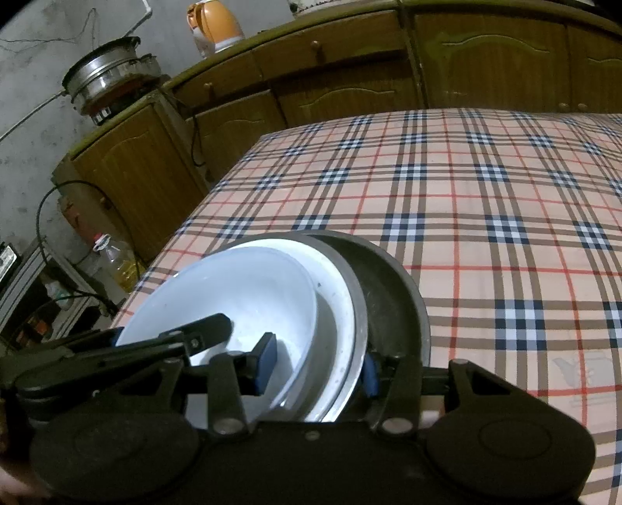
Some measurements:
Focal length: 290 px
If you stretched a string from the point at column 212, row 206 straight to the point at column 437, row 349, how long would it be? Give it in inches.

roughly 13.6in

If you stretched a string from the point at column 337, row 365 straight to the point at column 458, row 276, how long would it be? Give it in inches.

roughly 5.7in

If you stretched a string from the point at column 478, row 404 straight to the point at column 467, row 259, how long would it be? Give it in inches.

roughly 7.1in

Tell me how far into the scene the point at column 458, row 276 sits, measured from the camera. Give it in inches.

roughly 8.0in

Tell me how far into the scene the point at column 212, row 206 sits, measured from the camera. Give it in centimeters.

roughly 39.0cm

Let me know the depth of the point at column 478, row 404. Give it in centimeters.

roughly 5.8cm

